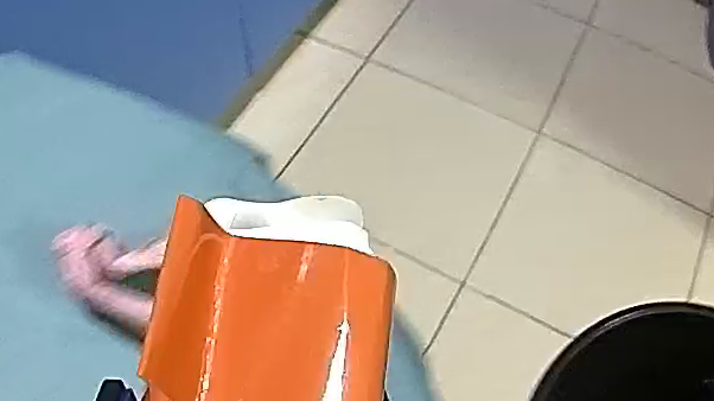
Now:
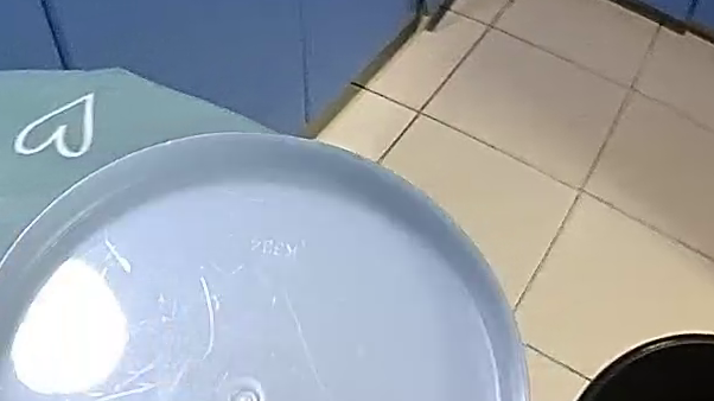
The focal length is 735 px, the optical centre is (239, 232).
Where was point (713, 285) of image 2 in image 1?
[680, 224]
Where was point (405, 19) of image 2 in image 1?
out of view
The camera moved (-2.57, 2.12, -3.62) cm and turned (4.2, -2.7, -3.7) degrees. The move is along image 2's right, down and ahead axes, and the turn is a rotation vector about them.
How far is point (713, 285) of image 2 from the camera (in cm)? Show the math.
Same point in image 1: (680, 224)
Lens distortion: too large to triangulate
Depth by eye: about 93.7 cm
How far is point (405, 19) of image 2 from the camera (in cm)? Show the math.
Same point in image 1: out of view, so can't triangulate
Depth by eye: about 125.7 cm
